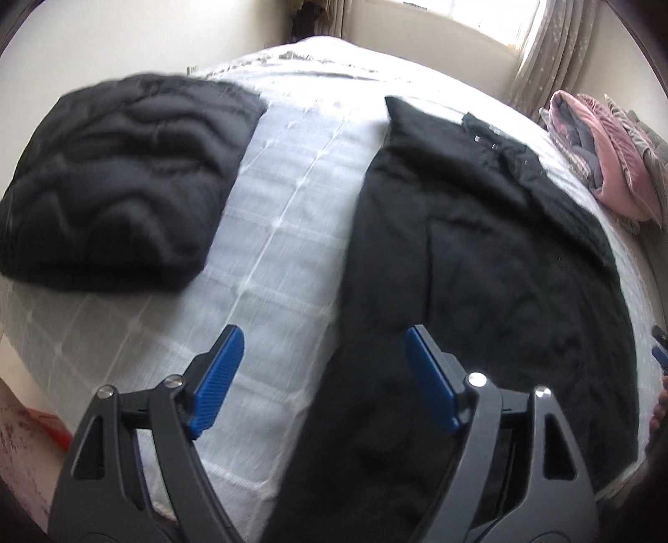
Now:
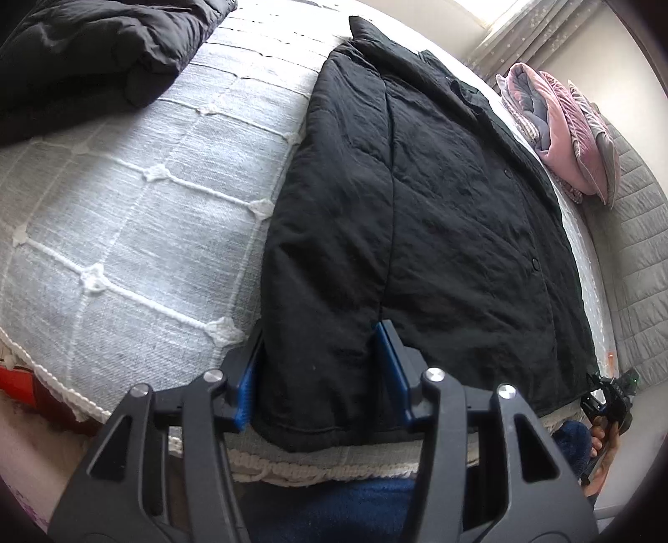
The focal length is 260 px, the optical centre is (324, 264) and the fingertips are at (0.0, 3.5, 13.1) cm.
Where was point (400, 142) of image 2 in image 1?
[437, 305]
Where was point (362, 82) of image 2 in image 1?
[399, 214]
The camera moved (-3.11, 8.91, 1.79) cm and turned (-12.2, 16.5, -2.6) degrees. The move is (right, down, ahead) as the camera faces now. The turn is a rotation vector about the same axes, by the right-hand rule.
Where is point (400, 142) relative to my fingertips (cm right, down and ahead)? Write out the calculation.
Match in image 1: (437, 305)
Lens distortion: too large to triangulate
Depth by eye ≈ 18.6 cm
Right of the camera ≈ 6.1 cm
Down from the camera ≈ -9.8 cm
Offset = (right, down, depth) − fingertips = (6.1, -9.8, 18.6) − (0.0, 3.5, 13.1) = (6.1, -13.3, 5.5) cm
Would the fingertips close on that exact spot? no
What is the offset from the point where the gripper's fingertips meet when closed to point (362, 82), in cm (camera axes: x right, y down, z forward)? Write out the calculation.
Match in image 1: (399, 214)
Lens distortion: too large to triangulate
Depth by eye ≈ 20.8 cm
Right of the camera ≈ 3.7 cm
Down from the camera ≈ -17.9 cm
Offset = (right, down, depth) − fingertips = (3.7, -17.9, 20.8) − (0.0, 3.5, 13.1) = (3.7, -21.4, 7.7) cm
Would the fingertips close on that exact spot? no
